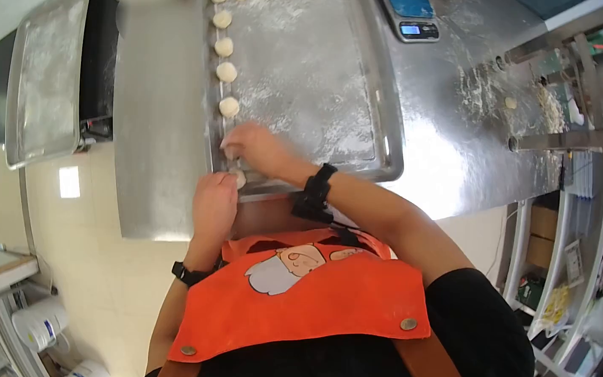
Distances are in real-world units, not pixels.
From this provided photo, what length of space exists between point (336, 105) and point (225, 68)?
0.781 ft

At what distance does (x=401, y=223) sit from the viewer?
12.98 inches

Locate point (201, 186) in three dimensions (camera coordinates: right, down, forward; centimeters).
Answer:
(-16.3, -0.3, 40.5)

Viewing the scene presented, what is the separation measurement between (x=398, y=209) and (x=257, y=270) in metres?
0.20

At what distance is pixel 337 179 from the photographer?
387mm

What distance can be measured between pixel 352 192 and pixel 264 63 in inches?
12.63

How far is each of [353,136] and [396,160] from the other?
0.341ft

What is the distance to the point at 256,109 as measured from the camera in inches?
19.76

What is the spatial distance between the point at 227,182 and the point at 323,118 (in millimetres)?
243

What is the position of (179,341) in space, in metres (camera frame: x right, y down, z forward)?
(-0.112, 0.154, 0.205)

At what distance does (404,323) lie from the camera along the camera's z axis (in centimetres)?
18.8

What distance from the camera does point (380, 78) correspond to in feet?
1.69

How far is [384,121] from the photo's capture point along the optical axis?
52.1cm

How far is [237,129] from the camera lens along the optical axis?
436 millimetres

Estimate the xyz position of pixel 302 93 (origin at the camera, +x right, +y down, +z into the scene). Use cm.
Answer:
(0.7, -19.2, 51.0)

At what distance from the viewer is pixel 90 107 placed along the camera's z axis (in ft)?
1.67

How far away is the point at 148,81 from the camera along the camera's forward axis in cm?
69.5
